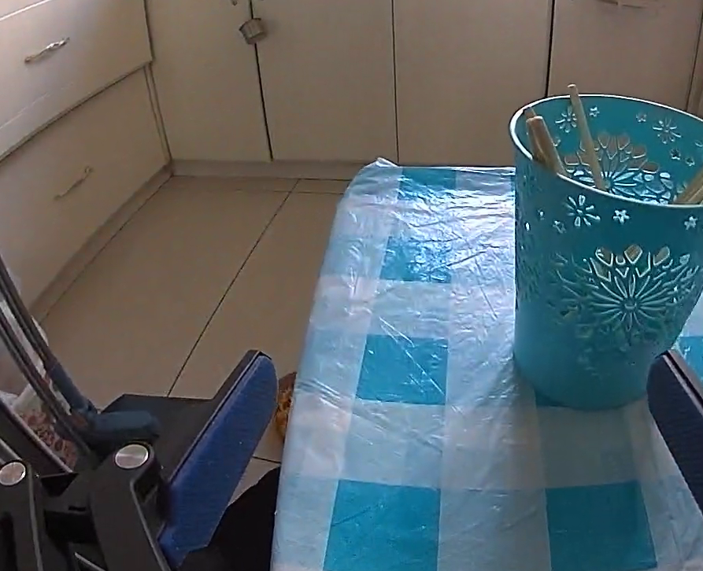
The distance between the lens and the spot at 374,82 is 44 inches.
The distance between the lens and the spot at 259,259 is 45 inches.
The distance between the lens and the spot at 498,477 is 10 inches.
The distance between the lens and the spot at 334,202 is 50 inches.
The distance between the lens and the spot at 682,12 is 30 inches.
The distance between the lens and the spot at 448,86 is 42 inches.
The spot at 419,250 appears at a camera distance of 16 inches.
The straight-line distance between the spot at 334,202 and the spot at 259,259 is 11 inches.
